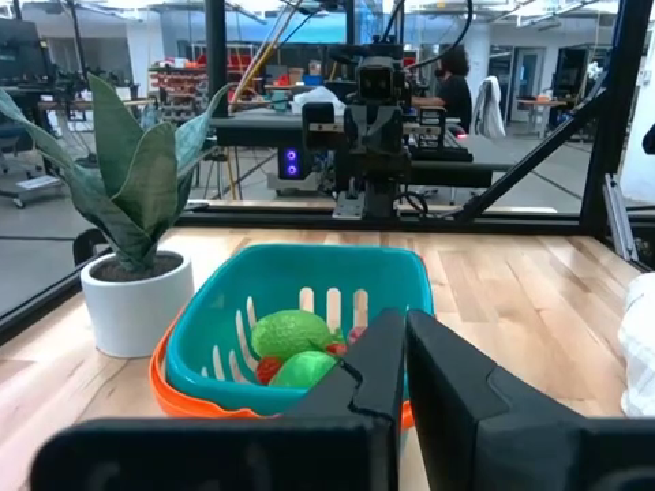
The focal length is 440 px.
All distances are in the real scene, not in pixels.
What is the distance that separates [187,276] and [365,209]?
1.358 ft

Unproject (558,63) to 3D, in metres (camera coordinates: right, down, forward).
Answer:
(2.264, -1.787, 4.143)

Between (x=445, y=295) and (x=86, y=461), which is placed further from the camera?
(x=445, y=295)

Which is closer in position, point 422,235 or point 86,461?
point 86,461

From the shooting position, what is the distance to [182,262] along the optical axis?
484 millimetres

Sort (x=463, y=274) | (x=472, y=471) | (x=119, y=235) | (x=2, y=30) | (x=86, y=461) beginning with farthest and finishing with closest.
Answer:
(x=2, y=30) > (x=463, y=274) > (x=119, y=235) > (x=472, y=471) > (x=86, y=461)

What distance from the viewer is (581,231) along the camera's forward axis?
2.469 feet

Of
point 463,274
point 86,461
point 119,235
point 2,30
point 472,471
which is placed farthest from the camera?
point 2,30

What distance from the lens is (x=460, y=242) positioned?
0.743 metres

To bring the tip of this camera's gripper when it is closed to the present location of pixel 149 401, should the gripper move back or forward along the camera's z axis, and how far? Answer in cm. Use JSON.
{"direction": "forward", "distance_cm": 28.6}

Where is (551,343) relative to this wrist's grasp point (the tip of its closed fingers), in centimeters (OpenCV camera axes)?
(23.1, 8.9, 36.4)

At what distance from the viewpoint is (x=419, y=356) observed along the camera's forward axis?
84mm

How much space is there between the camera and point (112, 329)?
44.0 cm

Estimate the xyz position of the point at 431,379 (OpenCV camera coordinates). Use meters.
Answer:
(0.018, 0.024, 0.076)

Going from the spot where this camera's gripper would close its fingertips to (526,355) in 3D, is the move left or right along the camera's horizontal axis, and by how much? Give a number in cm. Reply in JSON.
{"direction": "right", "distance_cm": 19.3}

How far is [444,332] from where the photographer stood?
0.088 meters

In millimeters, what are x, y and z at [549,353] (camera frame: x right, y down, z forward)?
(238, 116, 453)

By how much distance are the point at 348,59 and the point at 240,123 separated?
1.929ft

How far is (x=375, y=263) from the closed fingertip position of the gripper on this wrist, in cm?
33.6

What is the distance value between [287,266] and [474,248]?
38.4 cm

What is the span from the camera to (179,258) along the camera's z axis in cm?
48.6

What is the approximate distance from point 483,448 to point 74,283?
62.1 centimetres

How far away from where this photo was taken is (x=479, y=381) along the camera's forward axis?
0.066 metres

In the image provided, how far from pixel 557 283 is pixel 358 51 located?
0.419 metres

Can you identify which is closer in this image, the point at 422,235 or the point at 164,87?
the point at 422,235

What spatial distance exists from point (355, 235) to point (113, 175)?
441mm

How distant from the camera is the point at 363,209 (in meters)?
0.817
